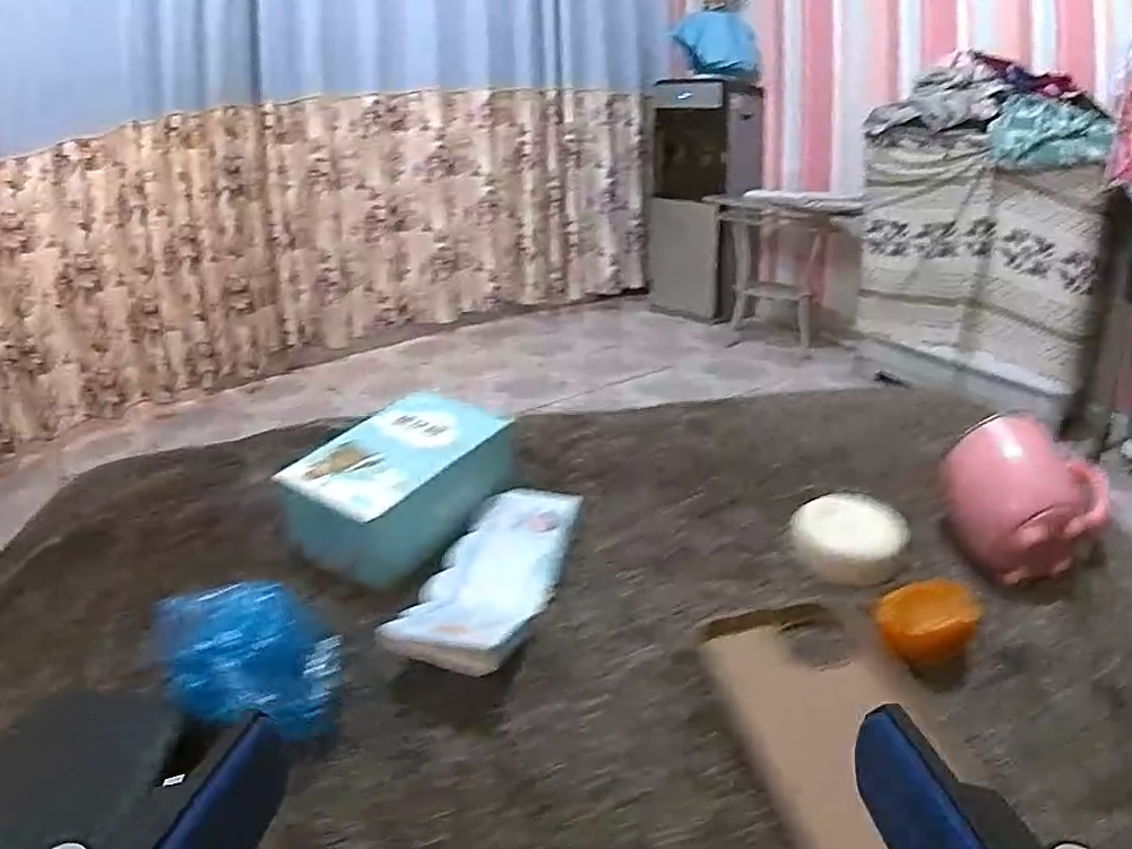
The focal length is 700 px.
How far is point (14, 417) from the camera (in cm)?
169.3
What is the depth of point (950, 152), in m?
1.601
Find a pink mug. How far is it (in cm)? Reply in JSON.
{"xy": [1021, 502], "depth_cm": 29.6}
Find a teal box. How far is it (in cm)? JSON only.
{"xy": [394, 487], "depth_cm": 32.1}
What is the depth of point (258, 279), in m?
2.077
